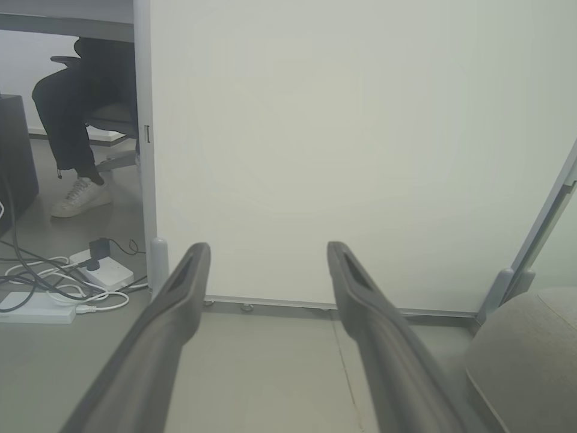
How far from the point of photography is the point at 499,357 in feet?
1.809

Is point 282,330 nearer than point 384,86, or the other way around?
point 384,86

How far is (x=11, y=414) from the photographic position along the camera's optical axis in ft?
1.621

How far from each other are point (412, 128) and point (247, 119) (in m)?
0.351

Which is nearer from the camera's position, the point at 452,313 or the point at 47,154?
the point at 452,313

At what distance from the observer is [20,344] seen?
24.85 inches

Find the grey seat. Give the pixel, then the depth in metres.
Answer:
(562, 355), 0.451 metres

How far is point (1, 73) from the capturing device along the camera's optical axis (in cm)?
229.8

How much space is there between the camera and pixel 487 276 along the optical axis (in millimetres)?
846

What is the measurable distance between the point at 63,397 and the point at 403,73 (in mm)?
950

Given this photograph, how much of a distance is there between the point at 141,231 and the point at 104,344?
0.631 meters

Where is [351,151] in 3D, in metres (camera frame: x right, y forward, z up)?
(0.136, 0.654, 0.142)

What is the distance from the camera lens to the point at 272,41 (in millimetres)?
552

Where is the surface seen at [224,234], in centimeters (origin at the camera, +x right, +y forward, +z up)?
(-15.6, 71.0, -4.5)

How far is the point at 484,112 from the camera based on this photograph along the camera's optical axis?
0.648 m

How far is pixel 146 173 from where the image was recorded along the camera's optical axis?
628 mm

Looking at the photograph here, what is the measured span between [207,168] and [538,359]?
70.4 cm

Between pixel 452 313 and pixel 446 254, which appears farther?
pixel 452 313
